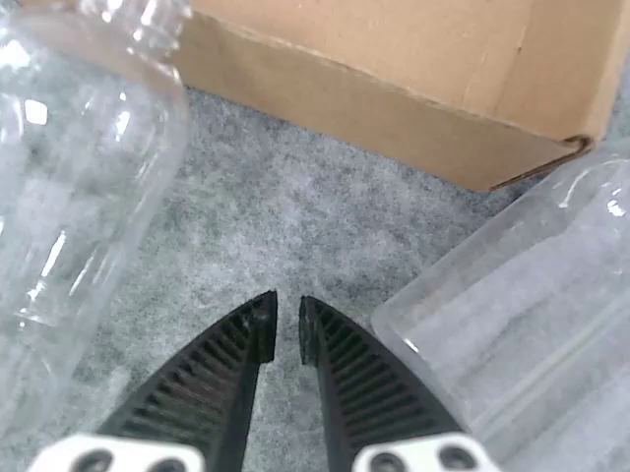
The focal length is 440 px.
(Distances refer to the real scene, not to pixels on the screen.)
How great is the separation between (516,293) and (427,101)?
0.077 meters

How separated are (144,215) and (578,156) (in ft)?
0.401

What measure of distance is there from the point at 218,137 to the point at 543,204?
0.109 m

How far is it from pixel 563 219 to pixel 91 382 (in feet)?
0.520

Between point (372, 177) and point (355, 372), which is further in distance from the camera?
point (372, 177)

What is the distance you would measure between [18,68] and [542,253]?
178mm

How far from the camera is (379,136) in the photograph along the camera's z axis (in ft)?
0.429

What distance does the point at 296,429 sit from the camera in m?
0.137

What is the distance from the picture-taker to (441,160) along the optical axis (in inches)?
5.23

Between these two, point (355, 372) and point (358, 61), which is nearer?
point (355, 372)

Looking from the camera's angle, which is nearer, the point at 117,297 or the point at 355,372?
the point at 355,372

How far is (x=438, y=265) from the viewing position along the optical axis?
144 millimetres

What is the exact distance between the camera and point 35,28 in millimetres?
137

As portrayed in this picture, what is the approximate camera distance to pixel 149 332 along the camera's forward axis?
0.450 ft

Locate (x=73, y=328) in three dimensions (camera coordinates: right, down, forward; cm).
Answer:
(-7.6, 2.8, 13.6)

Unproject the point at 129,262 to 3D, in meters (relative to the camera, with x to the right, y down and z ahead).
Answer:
(-0.061, 0.008, 0.139)

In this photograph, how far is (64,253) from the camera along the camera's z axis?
0.451 feet

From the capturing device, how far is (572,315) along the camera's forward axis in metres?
0.146

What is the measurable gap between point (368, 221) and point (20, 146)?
11.3 cm

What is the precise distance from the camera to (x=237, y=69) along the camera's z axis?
0.118 metres

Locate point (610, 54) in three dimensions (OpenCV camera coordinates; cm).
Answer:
(6.4, -4.1, 9.8)
